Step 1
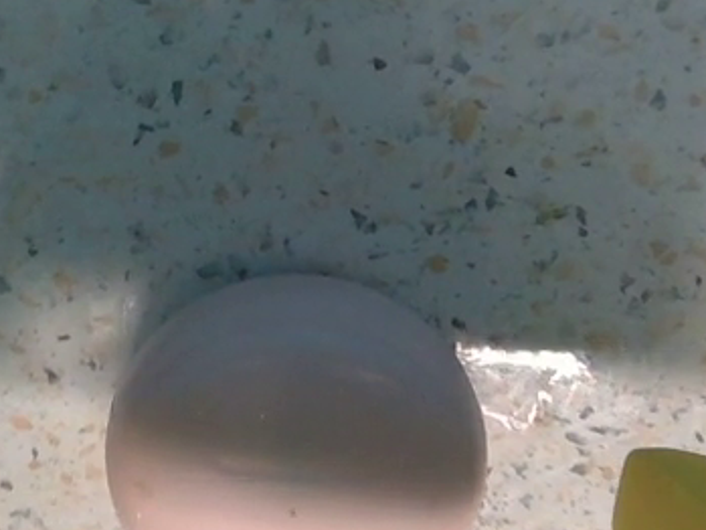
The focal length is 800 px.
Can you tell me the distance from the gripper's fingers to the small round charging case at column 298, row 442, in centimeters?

0.6 cm

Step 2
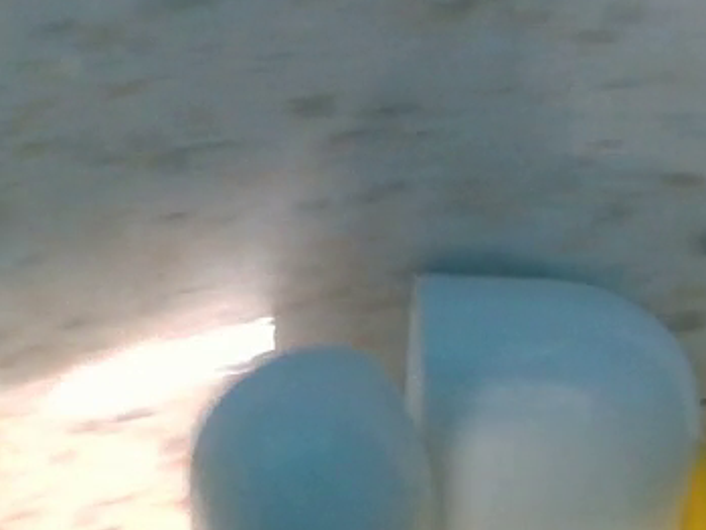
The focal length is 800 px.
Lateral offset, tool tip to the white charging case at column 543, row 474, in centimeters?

Right: 2.6 cm

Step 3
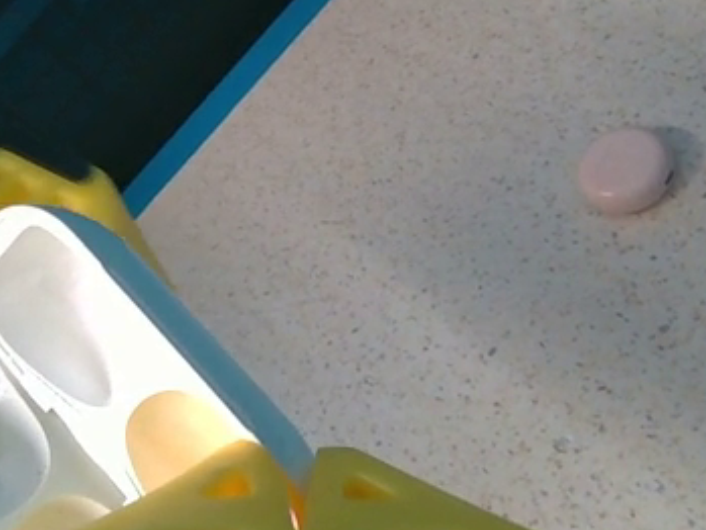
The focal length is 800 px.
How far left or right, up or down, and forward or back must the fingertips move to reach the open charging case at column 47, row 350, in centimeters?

Left: 3.6 cm; up: 0.2 cm; forward: 2.4 cm

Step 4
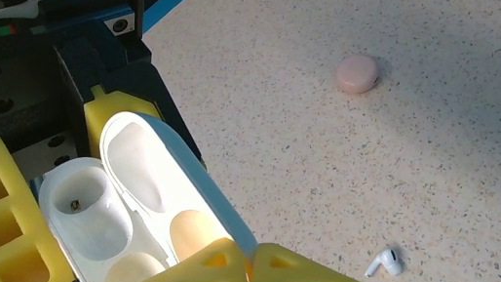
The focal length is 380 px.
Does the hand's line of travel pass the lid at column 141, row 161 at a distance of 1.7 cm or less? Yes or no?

No

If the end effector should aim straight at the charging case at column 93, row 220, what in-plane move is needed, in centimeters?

Left: 4.2 cm; up: 0.4 cm

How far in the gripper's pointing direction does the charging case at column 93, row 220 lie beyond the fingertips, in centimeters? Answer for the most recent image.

1.1 cm

